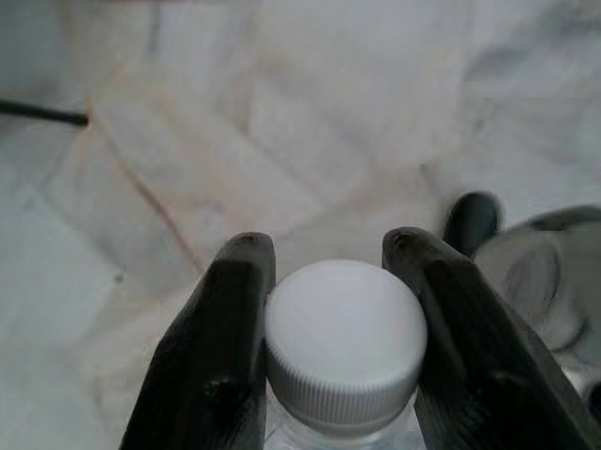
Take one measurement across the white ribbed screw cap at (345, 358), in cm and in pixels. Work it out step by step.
True size ≈ 3.1 cm
Edge pixels: (345, 260), (345, 441)
Size in pixels = 441 - 260 = 181 px
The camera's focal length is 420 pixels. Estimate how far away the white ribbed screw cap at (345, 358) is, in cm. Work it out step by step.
Depth = focal length * true size / size in pixels = 420 * 3.1 / 181 = 7.2 cm
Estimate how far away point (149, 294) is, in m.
0.739
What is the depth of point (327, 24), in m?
0.687
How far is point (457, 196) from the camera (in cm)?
63.3
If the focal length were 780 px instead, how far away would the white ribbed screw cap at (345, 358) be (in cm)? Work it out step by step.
Depth = focal length * true size / size in pixels = 780 * 3.1 / 181 = 13.4 cm
